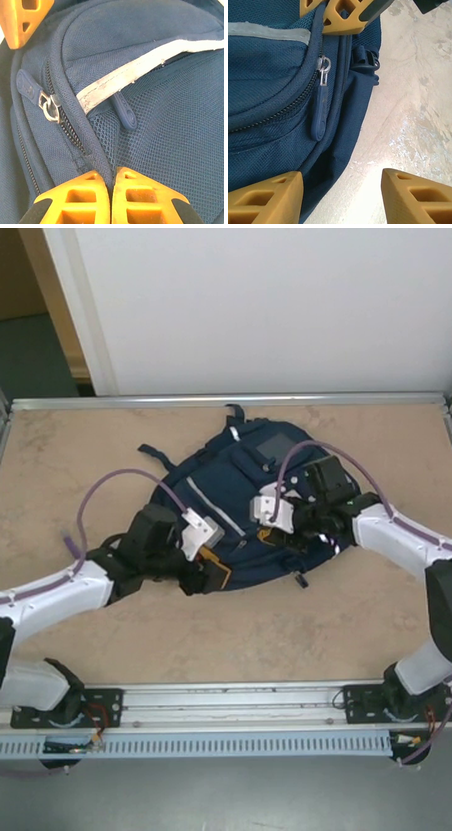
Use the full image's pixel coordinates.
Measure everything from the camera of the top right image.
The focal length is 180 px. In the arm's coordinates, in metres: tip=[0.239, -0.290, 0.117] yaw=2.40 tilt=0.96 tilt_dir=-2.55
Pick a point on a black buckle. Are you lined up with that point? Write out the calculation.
Black buckle: at (364, 60)
Spot straight below the gripper: (323, 183)
Offset right in the image ≈ 0.039 m
Offset up in the image ≈ 0.119 m
Image right, in the arm's axes = (cos(yaw), sin(yaw)) = (cos(2.40), sin(2.40)) = (-0.737, 0.675)
Image up, in the arm's axes = (-sin(yaw), cos(yaw)) = (-0.675, -0.737)
Move = offset right × image right + offset up × image up = 0.039 × (-0.737, 0.675) + 0.119 × (-0.675, -0.737) = (-0.109, -0.061) m
New position = tip + move = (0.239, -0.290) + (-0.109, -0.061) = (0.130, -0.351) m
Distance to move = √((-0.109)² + (-0.061)²) = 0.125 m
Lined up (within 0.02 m)? 0.125 ≥ 0.02, so no
